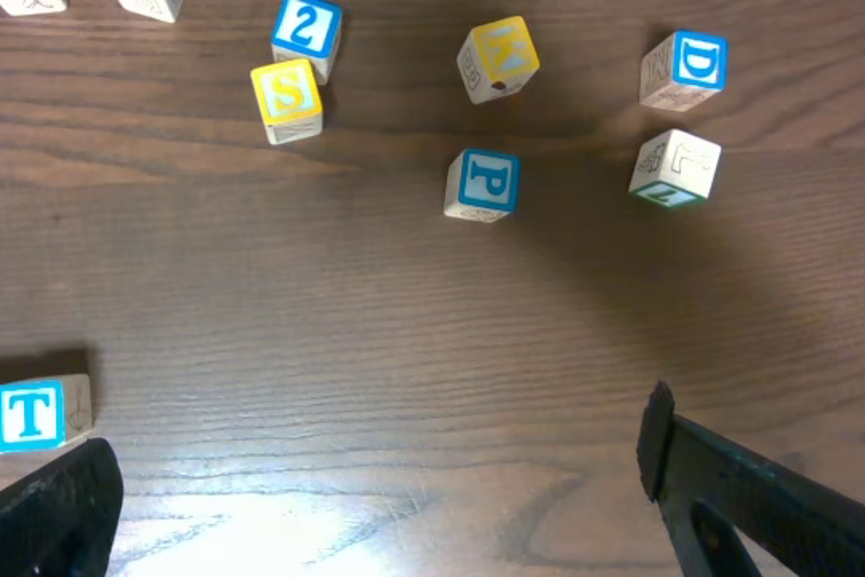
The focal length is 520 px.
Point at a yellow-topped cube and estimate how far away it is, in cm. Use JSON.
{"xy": [282, 80], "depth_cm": 25.6}
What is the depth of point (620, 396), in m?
0.294
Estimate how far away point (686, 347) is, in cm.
30.0
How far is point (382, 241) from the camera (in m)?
0.286
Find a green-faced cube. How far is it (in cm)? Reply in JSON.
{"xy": [676, 162], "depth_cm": 27.5}
